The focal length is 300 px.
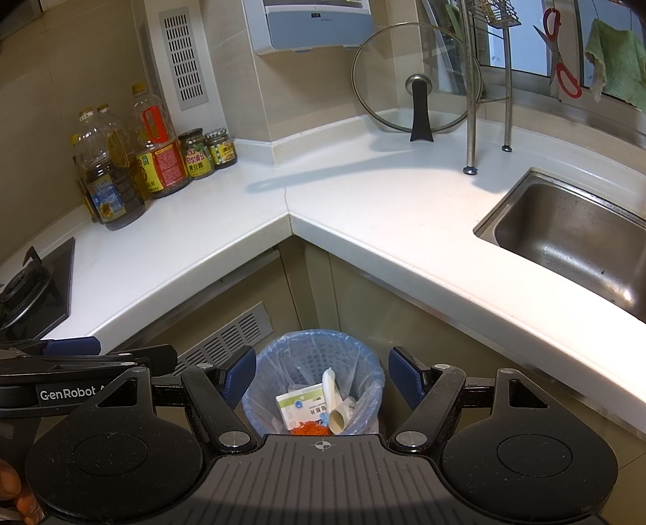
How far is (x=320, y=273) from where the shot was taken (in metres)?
0.527

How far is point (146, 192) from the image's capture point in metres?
0.653

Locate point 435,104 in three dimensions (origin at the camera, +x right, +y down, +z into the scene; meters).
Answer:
(0.326, -0.500, 0.716)

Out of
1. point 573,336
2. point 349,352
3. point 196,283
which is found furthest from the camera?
point 349,352

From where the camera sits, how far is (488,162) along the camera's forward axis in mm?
535

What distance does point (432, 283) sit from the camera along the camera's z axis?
0.973 ft

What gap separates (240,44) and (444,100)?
0.558 metres

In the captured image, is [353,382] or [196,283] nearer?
[196,283]

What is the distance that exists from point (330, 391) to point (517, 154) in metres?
0.692

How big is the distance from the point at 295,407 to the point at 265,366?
0.099 m

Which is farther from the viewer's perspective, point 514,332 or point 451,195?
point 451,195

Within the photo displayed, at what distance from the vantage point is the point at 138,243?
1.563 feet

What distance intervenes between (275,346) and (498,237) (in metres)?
0.436

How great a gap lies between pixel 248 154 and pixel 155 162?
0.760 ft

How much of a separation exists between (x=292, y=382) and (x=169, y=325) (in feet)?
0.982

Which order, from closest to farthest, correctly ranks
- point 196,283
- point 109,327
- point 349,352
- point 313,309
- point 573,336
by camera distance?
point 573,336 → point 109,327 → point 196,283 → point 349,352 → point 313,309

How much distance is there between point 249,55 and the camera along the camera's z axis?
0.485 meters

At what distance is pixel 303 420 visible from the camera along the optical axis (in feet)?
1.750

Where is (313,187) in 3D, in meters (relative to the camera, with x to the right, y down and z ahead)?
(-0.013, -0.164, 0.519)

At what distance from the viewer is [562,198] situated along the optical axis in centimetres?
47.9

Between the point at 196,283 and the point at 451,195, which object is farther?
the point at 451,195

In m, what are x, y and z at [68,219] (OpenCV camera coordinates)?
(-0.712, -0.170, 0.620)

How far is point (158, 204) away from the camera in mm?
613
